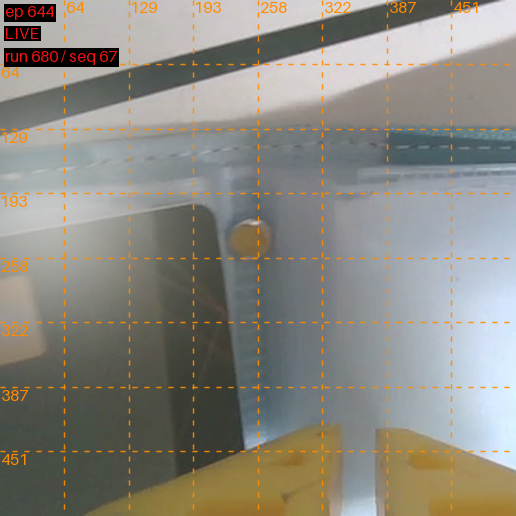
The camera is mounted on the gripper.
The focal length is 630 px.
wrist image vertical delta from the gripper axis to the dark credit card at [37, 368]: 0.9 inches up
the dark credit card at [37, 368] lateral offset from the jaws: 1.6 inches left
